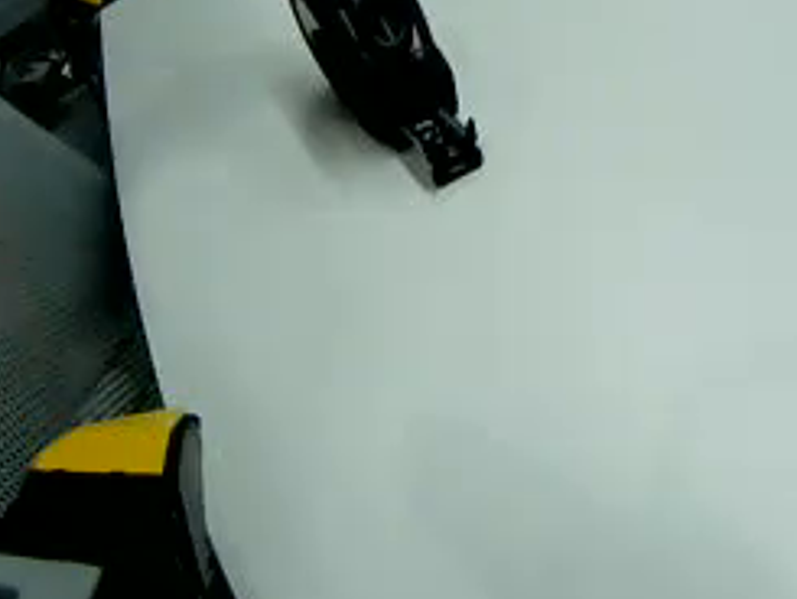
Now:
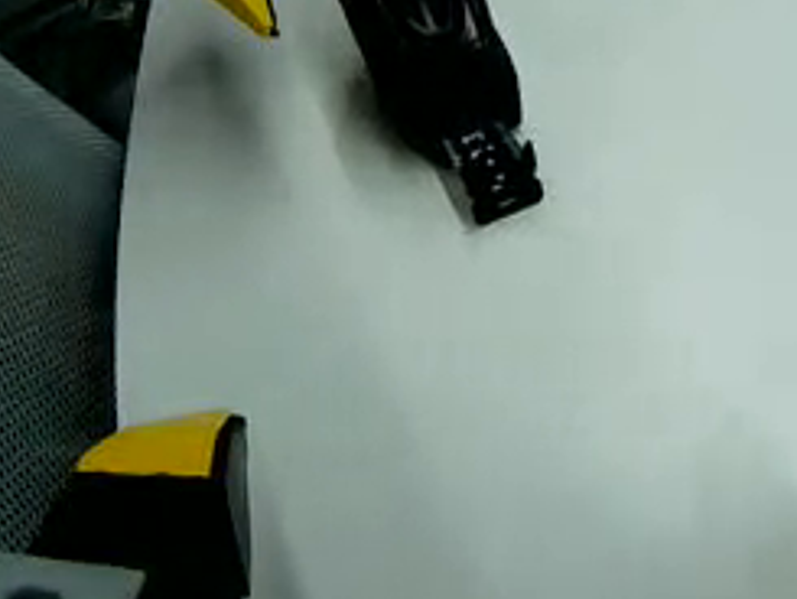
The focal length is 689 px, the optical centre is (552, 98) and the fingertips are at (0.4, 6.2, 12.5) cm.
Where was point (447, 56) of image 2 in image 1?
[398, 64]
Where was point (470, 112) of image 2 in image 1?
[420, 105]
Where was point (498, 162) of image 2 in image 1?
[446, 139]
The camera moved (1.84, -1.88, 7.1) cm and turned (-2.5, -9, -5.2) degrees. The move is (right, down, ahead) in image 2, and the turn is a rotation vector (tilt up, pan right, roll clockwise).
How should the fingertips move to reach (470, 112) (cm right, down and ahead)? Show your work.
Match in image 1: (420, 105)
Lens distortion: small
Without the rotation = (420, 105) rotated by (2.5, 9, 5.2) degrees = (531, 68)
Shift in x = 531 - 470 = 61 px
Pixels from centre = 531 - 552 = -21 px
Depth = (focal length * move right - pixels from centre * move ahead) / shift = (689 * 1.84 - (-21) * 7.1) / 61 = (1267.76 - (-149.1)) / 61 = 1416.86 / 61 = 23.2 cm
Right of the camera = (x - centre x) * depth / focal length = (470 - 552) * 23.2 / 689 = -2.8 cm
Down from the camera = (y - centre y) * depth / focal length = (112 - 98) * 23.2 / 689 = 0.5 cm
Offset = (right, down, depth) - fingertips = (-2.8, 0.5, 23.2) - (0.4, 6.2, 12.5) = (-3.2, -5.7, 10.7) cm
Between the fingers? no
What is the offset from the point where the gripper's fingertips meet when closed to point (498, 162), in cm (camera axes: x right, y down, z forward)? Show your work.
Match in image 1: (446, 139)
Lens distortion: small
Without the rotation = (446, 139) rotated by (2.5, 9, 5.2) degrees = (553, 104)
Shift in y = 104 - 162 = -58 px
Pixels from centre = 104 - 98 = 6 px
Depth = (focal length * move down - pixels from centre * move ahead) / shift = (689 * (-1.88) - 6 * 7.1) / (-58) = (-1295.32 - 42.6) / (-58) = -1337.92 / (-58) = 23.1 cm
Right of the camera = (x - centre x) * depth / focal length = (498 - 552) * 23.1 / 689 = -1.8 cm
Down from the camera = (y - centre y) * depth / focal length = (162 - 98) * 23.1 / 689 = 2.1 cm
Offset = (right, down, depth) - fingertips = (-1.8, 2.1, 23.1) - (0.4, 6.2, 12.5) = (-2.2, -4.1, 10.6) cm
Between the fingers? no
